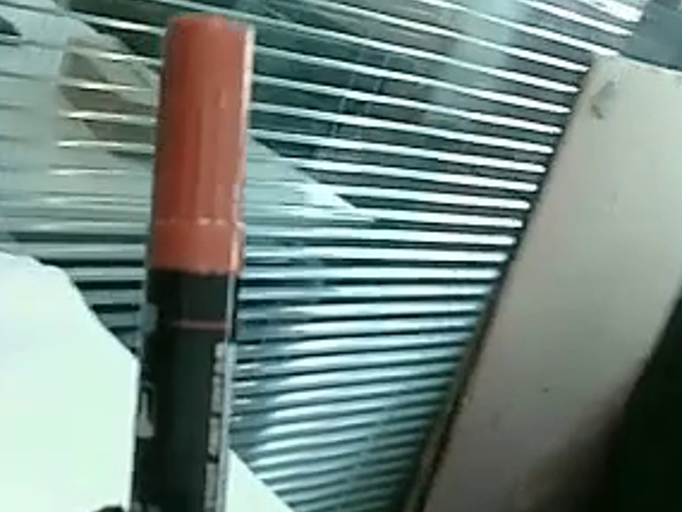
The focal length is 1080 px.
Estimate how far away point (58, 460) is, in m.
0.571
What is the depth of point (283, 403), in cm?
104.2
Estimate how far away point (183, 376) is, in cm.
12.8
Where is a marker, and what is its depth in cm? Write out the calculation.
Position in the image: (171, 403)
Opposite edges: (133, 480), (226, 486)
Apparent size = sqrt((226 - 133)^2 + (486 - 480)^2) = 93 px
Real size ≈ 1.1 cm
Depth = focal length * real size / apparent size = 1080 * 1.1 / 93 = 12.8 cm
